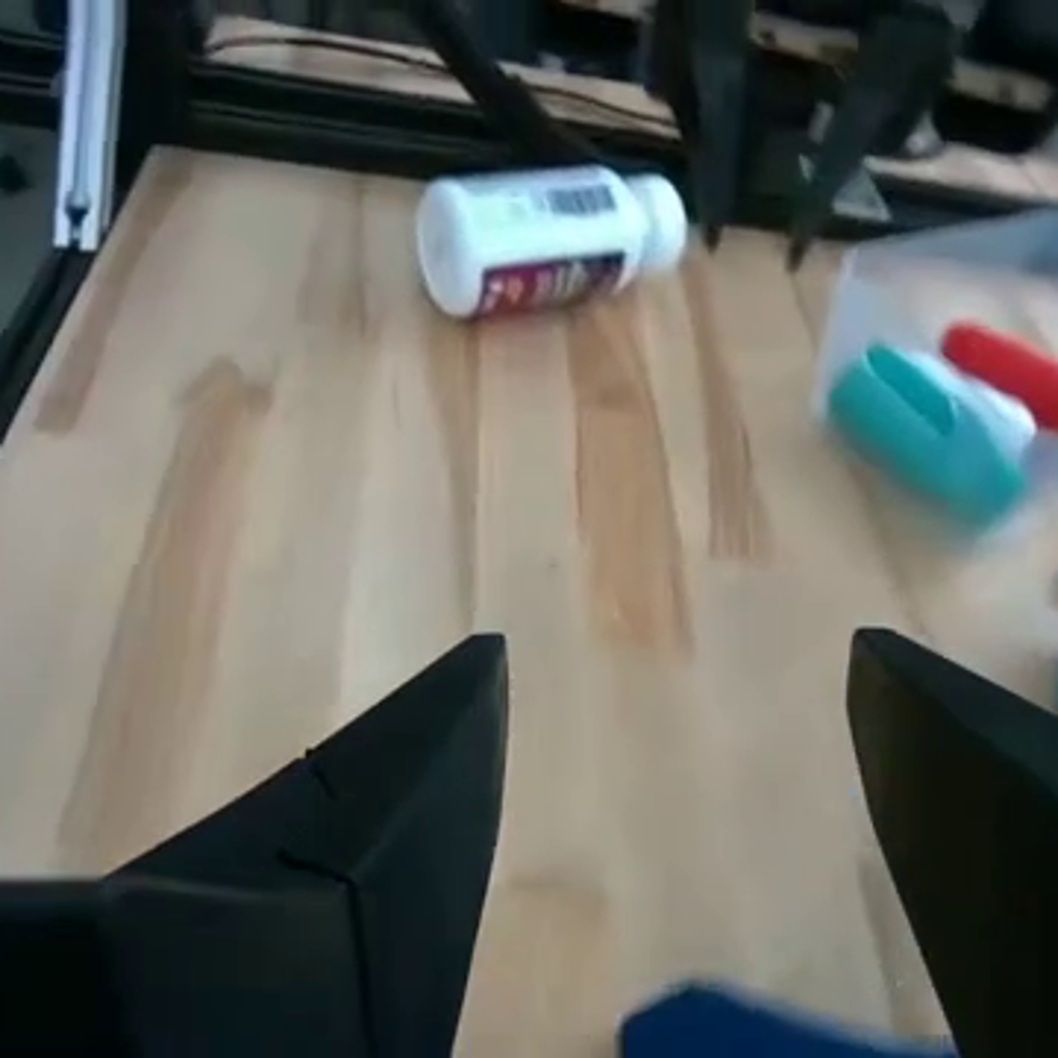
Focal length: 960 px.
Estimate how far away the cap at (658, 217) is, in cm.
50.5
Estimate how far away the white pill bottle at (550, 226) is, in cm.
46.2
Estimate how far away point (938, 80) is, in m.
0.307
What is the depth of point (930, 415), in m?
0.429
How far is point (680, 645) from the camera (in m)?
0.379
